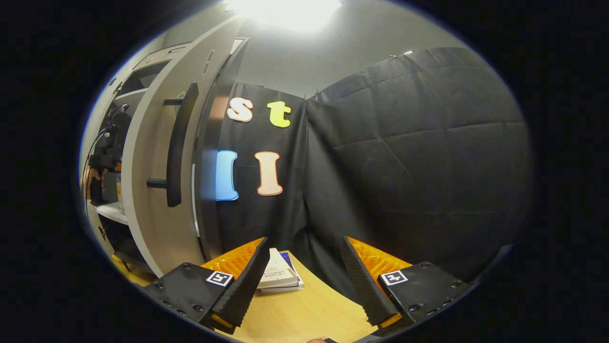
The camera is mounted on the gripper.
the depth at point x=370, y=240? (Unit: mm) 672 millimeters.
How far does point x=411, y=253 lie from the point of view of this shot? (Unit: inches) Depth: 18.8 inches.
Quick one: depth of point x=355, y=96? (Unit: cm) Roughly 77.8 centimeters.
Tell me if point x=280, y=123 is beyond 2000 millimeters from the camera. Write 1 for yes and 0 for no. 0
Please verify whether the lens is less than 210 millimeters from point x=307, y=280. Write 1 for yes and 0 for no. 0
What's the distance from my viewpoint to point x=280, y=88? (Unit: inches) Point x=280, y=88 sits about 47.1 inches away.
